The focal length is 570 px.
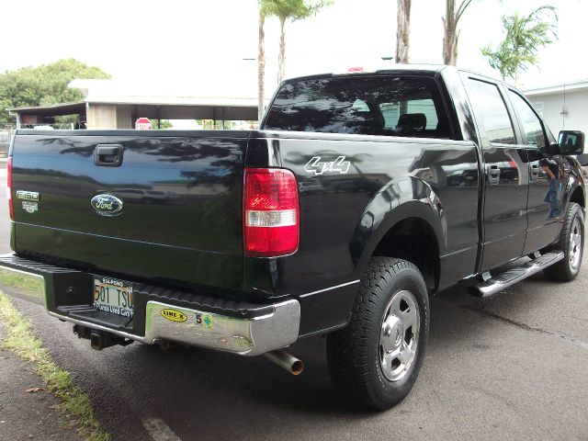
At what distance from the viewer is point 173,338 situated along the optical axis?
8.67 ft

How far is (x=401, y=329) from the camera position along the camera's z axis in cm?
334

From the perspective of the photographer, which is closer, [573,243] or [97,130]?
[97,130]

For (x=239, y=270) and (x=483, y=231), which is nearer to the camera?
(x=239, y=270)

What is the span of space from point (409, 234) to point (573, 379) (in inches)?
57.4

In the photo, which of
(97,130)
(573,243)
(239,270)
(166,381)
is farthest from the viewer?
(573,243)

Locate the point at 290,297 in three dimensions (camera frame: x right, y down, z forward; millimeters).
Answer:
(-15, 353, 2607)

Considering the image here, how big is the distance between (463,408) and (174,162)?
2.17 meters

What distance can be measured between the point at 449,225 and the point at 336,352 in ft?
4.00

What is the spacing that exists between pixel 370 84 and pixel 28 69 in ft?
274

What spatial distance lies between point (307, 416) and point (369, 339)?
2.00 ft

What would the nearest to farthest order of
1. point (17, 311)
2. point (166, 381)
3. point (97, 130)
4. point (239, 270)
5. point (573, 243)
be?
point (239, 270) < point (97, 130) < point (166, 381) < point (17, 311) < point (573, 243)

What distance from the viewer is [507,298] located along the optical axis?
5715mm

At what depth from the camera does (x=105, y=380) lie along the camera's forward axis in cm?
365

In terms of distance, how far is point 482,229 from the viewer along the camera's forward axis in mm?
4117

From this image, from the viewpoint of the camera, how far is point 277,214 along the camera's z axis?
2.52 metres

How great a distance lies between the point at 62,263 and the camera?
131 inches

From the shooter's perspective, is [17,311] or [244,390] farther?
[17,311]

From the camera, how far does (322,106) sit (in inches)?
177

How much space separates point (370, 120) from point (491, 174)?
0.98 meters

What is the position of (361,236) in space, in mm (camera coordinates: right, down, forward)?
(349, 83, 2928)

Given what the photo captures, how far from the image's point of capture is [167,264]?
9.18ft

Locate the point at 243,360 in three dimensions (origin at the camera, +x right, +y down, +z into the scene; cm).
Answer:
(-37, 100, 406)
